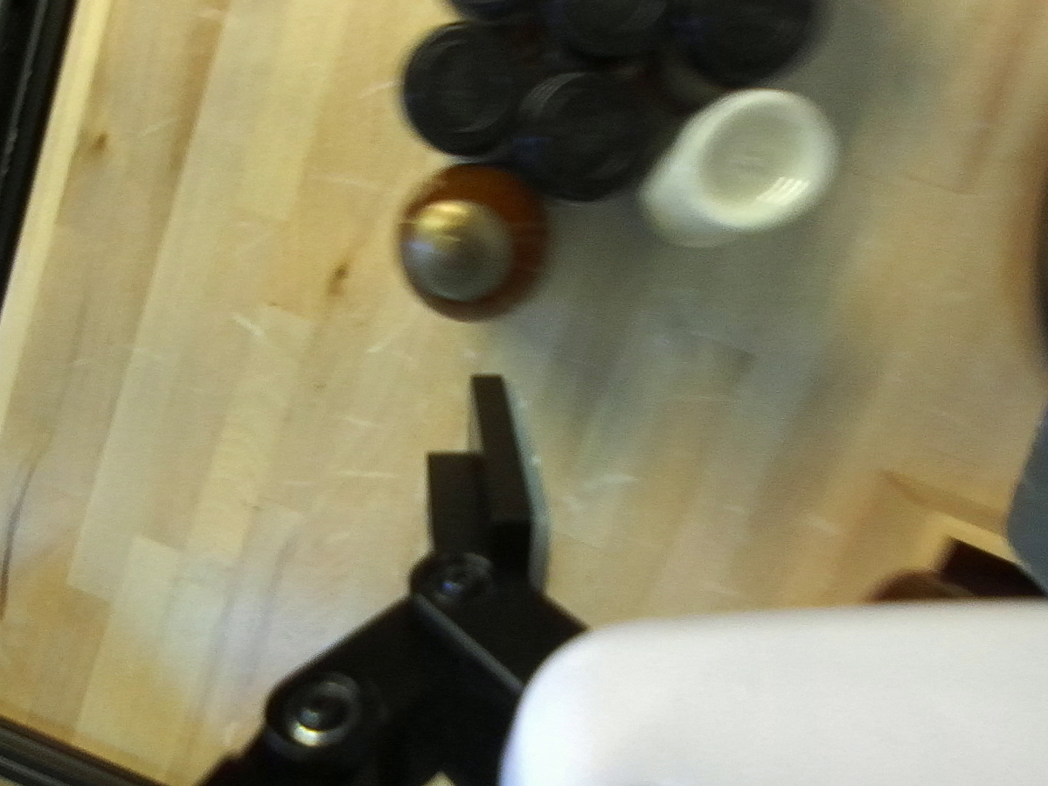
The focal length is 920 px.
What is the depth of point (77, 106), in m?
0.451
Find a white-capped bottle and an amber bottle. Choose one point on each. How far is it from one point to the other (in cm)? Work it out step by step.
White-capped bottle: at (739, 170), depth ≈ 28.2 cm
Amber bottle: at (475, 244), depth ≈ 27.7 cm
Gap across the image ≈ 8.5 cm
Depth gap = 28.2 - 27.7 = 0.5 cm
Total distance = √(gap across the image² + depth gap²) = √(8.5² + 0.5²) = 8.5 cm
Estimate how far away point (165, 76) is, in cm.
44.2
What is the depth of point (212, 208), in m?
0.449
